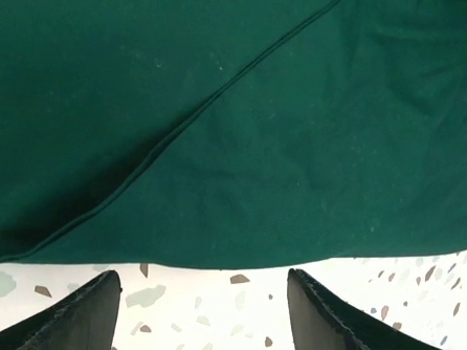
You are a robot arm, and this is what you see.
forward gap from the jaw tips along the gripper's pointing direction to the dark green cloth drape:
11 centimeters
